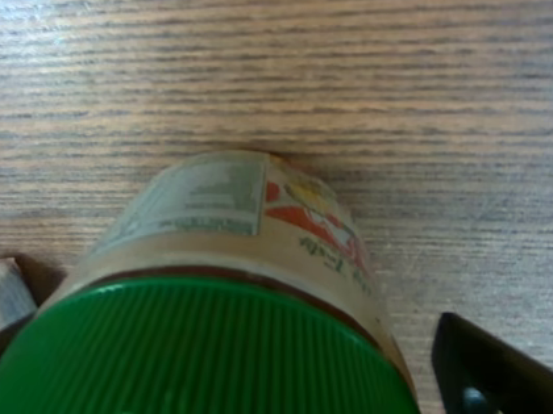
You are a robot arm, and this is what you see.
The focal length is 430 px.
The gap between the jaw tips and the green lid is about 0.05 meters.
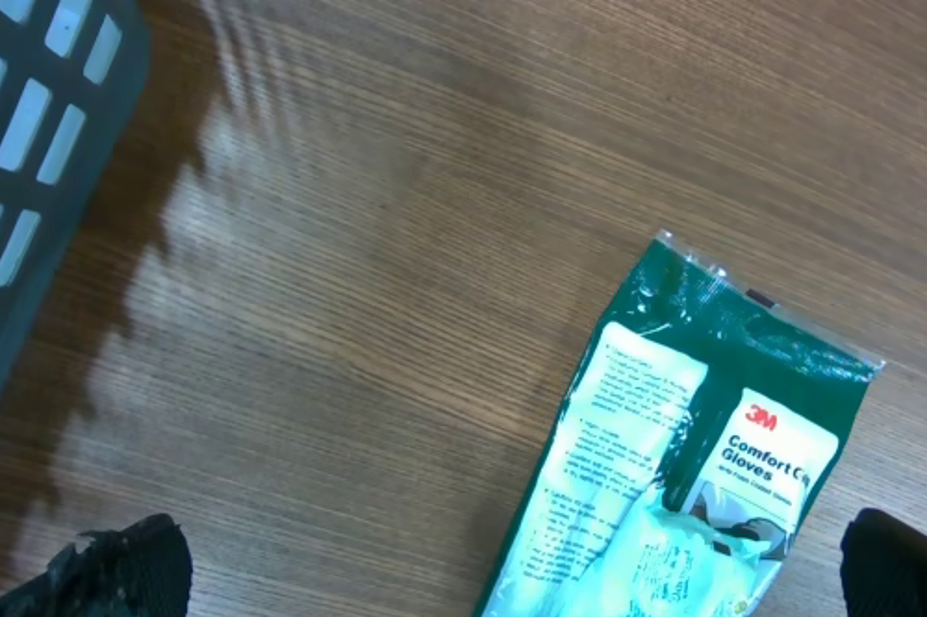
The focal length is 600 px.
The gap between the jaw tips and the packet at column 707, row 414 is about 0.19 meters.
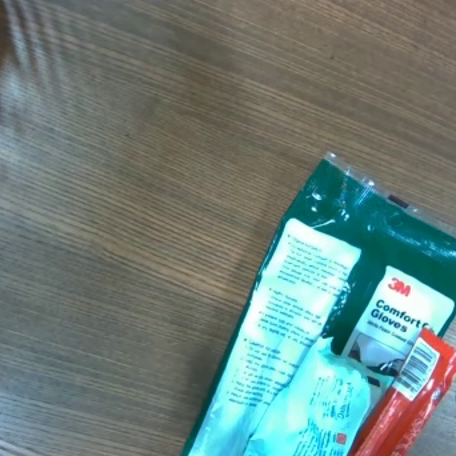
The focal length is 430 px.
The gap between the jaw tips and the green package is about 0.19 meters.
